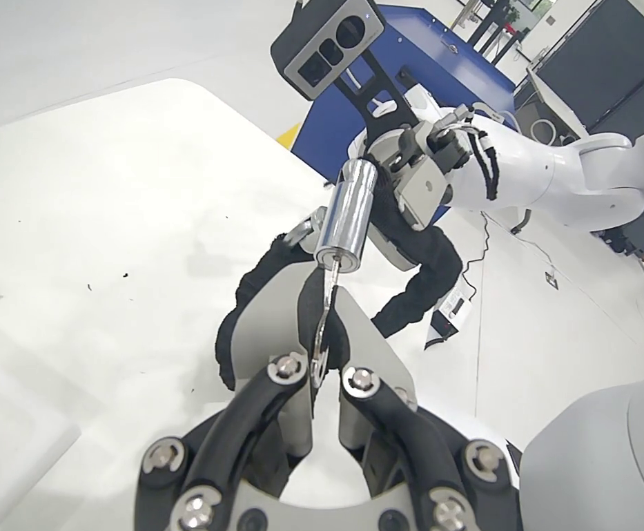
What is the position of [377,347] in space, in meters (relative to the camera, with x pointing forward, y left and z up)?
(0.102, -0.018, -0.026)

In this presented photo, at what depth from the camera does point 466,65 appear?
35.84 inches

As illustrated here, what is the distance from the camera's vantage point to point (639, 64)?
267.8 cm

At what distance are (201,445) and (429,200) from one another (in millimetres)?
144

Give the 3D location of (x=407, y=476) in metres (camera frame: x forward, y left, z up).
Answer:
(0.066, -0.018, -0.045)

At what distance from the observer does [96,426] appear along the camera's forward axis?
25.2 centimetres

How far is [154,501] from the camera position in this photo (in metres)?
0.063

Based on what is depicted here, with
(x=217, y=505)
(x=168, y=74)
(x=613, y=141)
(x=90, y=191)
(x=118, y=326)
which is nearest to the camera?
(x=217, y=505)

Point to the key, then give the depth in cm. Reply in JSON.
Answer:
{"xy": [322, 330], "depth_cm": 11.4}

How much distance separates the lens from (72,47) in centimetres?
140.5

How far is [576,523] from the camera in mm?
298

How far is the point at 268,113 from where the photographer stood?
187.0 cm

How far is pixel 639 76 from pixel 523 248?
1.959m

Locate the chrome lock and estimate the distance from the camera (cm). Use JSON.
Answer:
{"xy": [347, 217], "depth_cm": 13.4}

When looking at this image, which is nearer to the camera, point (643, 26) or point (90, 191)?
point (90, 191)

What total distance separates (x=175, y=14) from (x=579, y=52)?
3.309 m

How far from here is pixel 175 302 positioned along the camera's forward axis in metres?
0.347

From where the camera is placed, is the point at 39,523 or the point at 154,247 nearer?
the point at 39,523

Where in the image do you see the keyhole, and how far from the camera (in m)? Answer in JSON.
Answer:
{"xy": [336, 264], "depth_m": 0.134}

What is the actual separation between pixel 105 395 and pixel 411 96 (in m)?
0.397
